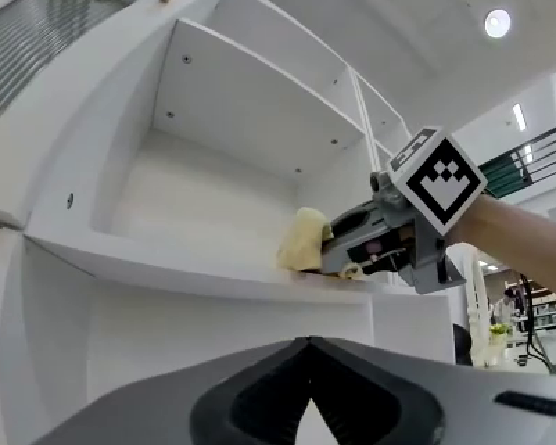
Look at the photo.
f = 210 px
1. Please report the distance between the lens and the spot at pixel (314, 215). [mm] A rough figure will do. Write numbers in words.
Two hundred two millimetres.
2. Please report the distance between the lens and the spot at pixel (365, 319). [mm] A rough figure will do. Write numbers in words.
Five hundred sixty-three millimetres.
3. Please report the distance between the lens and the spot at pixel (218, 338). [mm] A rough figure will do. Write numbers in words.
Three hundred fifty-five millimetres.
